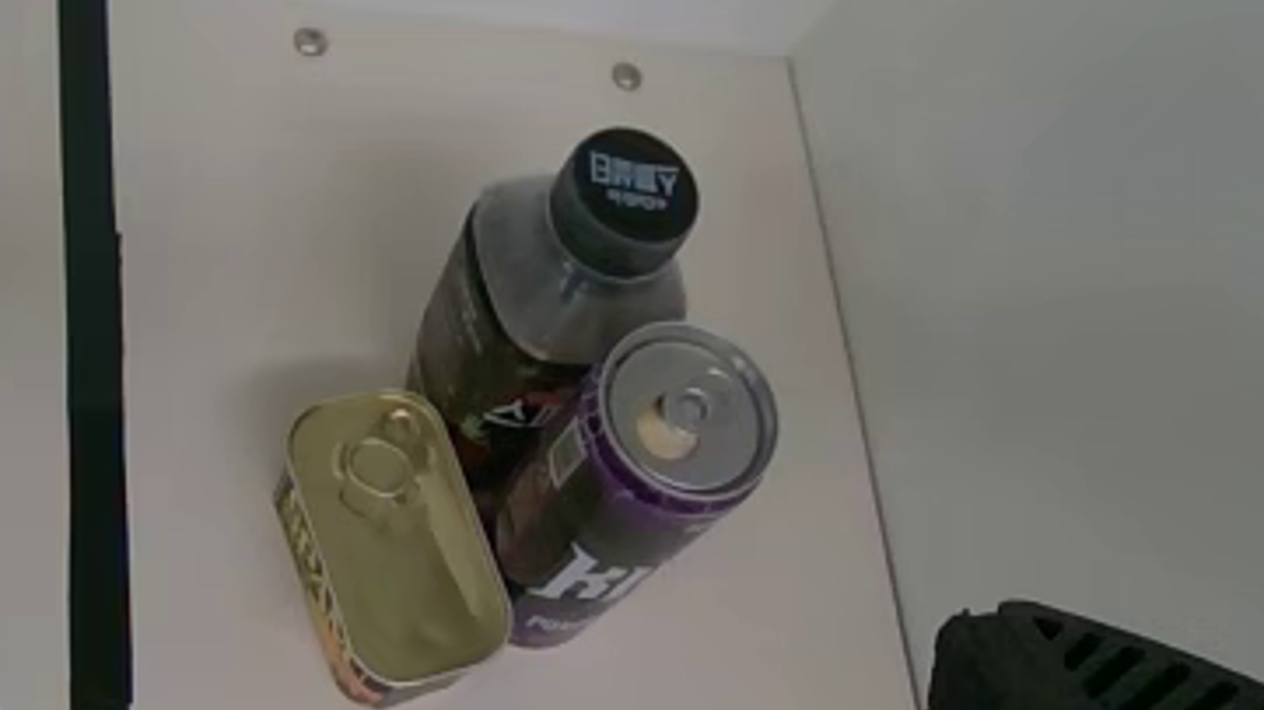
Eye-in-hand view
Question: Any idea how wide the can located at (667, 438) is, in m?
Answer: Roughly 0.049 m.

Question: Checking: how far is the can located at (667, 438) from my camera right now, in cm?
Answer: Roughly 38.2 cm.

